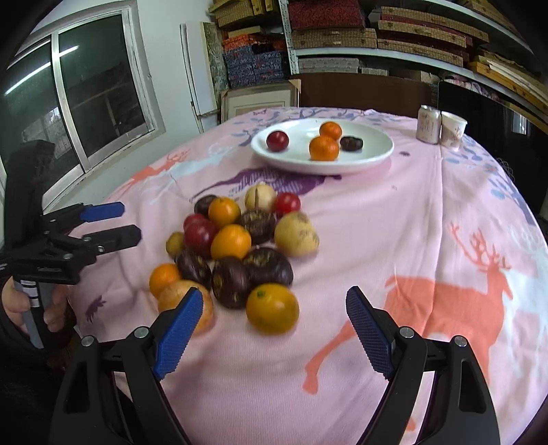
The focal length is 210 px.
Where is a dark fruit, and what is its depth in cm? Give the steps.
Position in the image: (231, 280)
Endpoints: (231, 256), (231, 308)
Size in the image = 308 - 256 = 52 px
True size: about 4.0 cm
Distance from the camera = focal length * true size / size in the image = 210 * 4.0 / 52 = 16.2 cm
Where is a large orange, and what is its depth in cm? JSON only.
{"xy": [324, 147], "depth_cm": 28.6}
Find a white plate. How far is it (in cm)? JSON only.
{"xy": [301, 131], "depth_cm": 42.3}
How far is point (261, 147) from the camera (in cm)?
36.2
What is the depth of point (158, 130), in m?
1.175
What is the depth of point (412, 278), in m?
0.155
